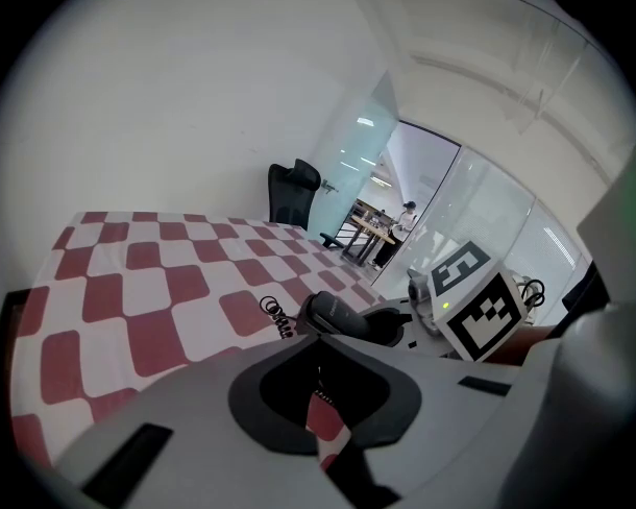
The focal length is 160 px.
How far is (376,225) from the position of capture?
9.763ft

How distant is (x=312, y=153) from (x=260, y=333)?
1368 mm

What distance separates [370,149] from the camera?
165.1 cm

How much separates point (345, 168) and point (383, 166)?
1.449 meters

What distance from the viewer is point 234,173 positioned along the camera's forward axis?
865 mm

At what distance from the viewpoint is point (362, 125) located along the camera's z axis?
1.311 meters

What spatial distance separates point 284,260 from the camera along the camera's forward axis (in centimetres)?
42.7

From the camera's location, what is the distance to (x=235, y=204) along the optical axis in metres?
0.998

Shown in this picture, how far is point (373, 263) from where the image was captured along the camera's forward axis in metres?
3.262

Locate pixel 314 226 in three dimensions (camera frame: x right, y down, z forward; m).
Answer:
(-0.042, -0.321, 1.807)

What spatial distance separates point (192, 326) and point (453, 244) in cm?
226.0

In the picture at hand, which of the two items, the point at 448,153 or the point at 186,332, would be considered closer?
the point at 186,332

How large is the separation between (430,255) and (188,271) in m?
2.173

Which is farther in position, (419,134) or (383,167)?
(383,167)

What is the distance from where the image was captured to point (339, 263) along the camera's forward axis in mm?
593

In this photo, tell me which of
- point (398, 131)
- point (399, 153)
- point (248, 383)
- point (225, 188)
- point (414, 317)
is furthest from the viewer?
point (399, 153)

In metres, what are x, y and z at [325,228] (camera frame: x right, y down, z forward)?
(0.101, -0.332, 2.019)

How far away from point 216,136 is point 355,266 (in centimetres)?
277.6

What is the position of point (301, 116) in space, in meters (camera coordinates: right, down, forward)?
(-0.114, -0.984, 0.909)

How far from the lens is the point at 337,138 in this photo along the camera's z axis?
48.87 inches

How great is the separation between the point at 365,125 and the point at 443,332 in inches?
75.33

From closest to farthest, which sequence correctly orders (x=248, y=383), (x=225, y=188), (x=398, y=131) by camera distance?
(x=248, y=383) < (x=225, y=188) < (x=398, y=131)
